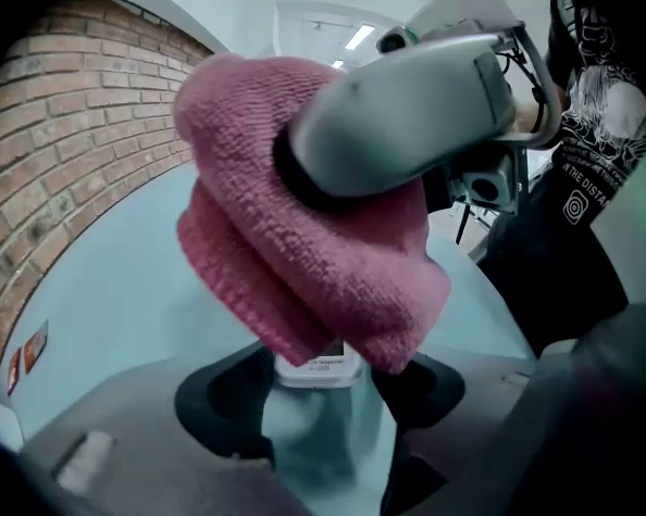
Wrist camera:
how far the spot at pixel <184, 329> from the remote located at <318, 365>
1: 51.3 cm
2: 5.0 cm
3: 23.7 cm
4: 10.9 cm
4: 10.9 cm
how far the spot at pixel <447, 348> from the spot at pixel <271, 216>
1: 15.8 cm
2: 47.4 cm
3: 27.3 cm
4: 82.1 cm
1: 15.8 cm
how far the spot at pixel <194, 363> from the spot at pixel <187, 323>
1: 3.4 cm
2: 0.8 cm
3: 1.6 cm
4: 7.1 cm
1: 3.4 cm
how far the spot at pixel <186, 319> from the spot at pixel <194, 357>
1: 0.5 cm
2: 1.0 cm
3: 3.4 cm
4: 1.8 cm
3: 3.4 cm
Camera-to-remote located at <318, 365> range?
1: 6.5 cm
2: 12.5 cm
1: 6.5 cm
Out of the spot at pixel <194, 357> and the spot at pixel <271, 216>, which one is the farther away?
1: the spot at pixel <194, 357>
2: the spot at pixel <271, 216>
1: the spot at pixel <194, 357>
